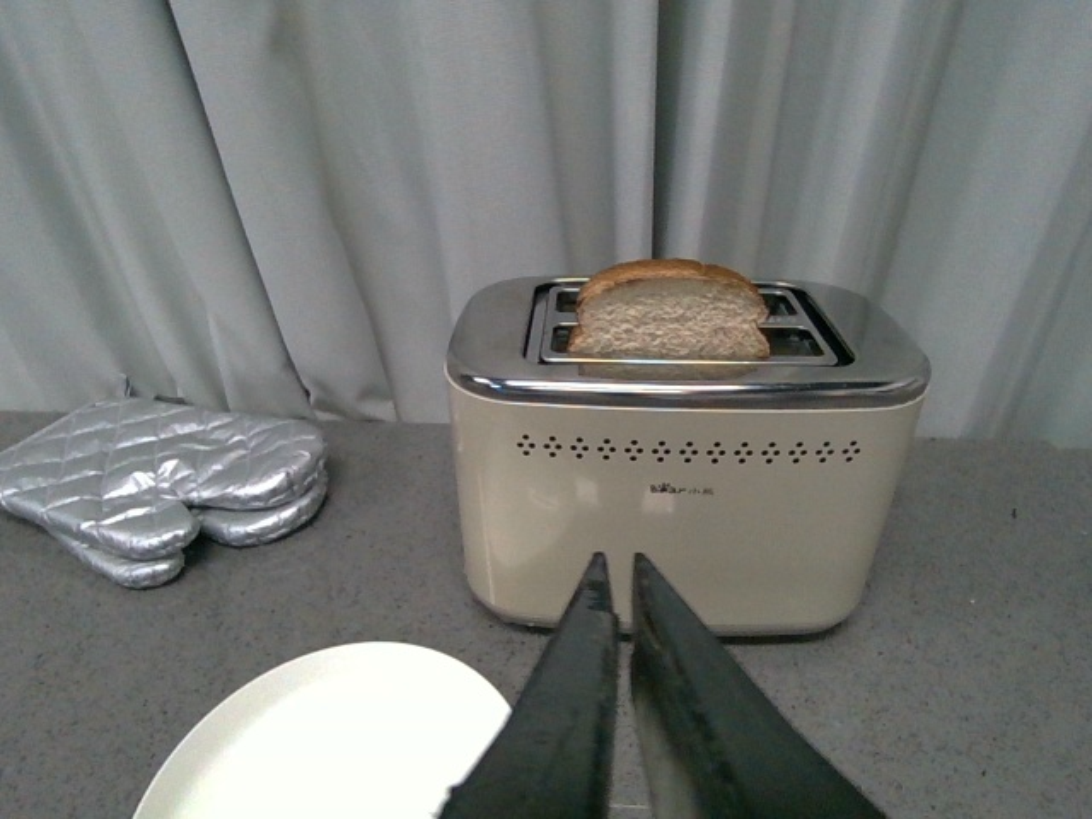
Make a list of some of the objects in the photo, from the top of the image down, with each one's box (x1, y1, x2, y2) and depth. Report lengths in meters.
1. bread slice: [568, 259, 770, 360]; 0.338 m
2. cream toaster: [445, 278, 930, 635]; 0.348 m
3. silver oven mitt: [0, 398, 326, 587]; 0.496 m
4. white plate: [135, 642, 510, 819]; 0.361 m

